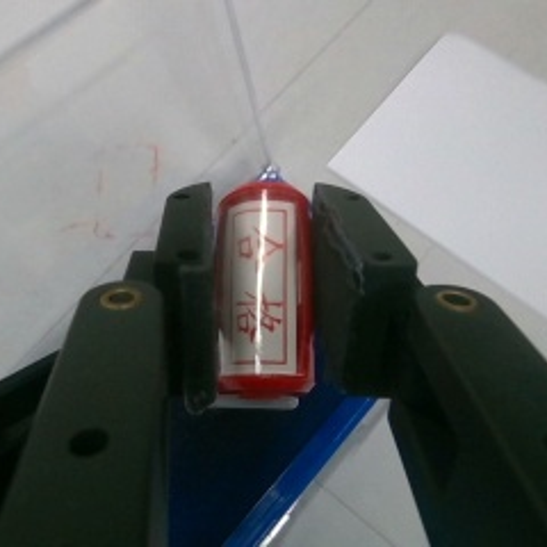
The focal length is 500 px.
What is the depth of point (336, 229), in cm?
9.6
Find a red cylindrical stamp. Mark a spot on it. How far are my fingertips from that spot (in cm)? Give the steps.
Where the fingertips would meet: pixel (249, 252), depth ≈ 10.8 cm
Red cylindrical stamp: pixel (263, 281), depth ≈ 10.4 cm
Ahead = object depth − fingertip depth = 10.4 − 10.8 = -0.4 cm
Right of the fingertips ≈ 0.3 cm
Down from the fingertips ≈ 0.6 cm
Straight-line distance = √(ahead² + right² + down²) = √((-0.4)² + 0.3² + 0.6²) = 0.8 cm
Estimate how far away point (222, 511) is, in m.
0.147
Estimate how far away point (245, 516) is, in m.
0.146
